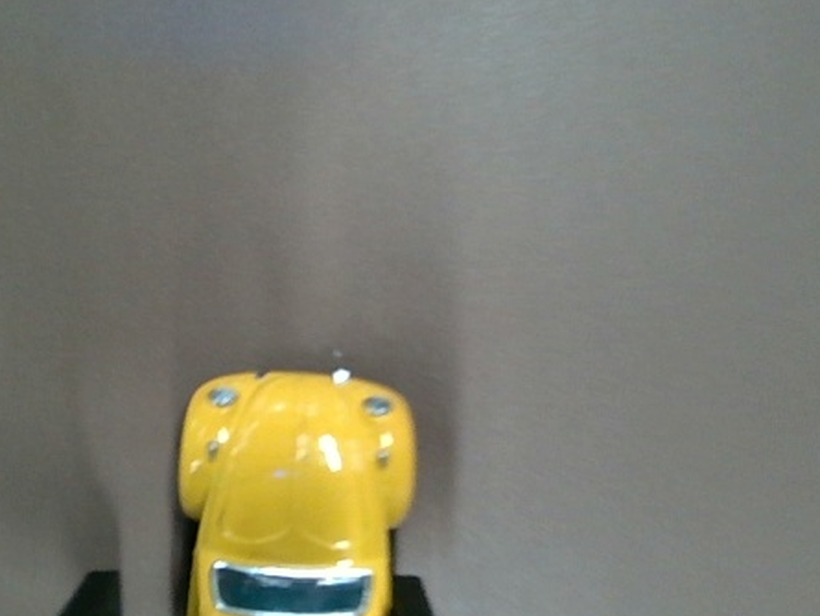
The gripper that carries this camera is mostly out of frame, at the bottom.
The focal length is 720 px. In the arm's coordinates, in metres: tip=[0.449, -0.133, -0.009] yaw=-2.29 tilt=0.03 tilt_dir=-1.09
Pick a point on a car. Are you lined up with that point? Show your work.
Car: pixel (292, 550)
Going straight down, the gripper lands at: (257, 609)
Gap right in the image ≈ 0.009 m
Gap up in the image ≈ 0.028 m
Image right, in the arm's axes = (cos(yaw), sin(yaw)) = (cos(-2.29), sin(-2.29)) = (-0.659, -0.752)
Image up, in the arm's axes = (-sin(yaw), cos(yaw)) = (0.752, -0.659)
Move = gap right × image right + gap up × image up = 0.009 × (-0.659, -0.752) + 0.028 × (0.752, -0.659) = (0.015, -0.025) m
Target = tip + move = (0.449, -0.133) + (0.015, -0.025) = (0.464, -0.158) m
Distance to move = √(0.015² + (-0.025)²) = 0.029 m
Lined up (within 0.02 m)? 0.029 ≥ 0.02, so no
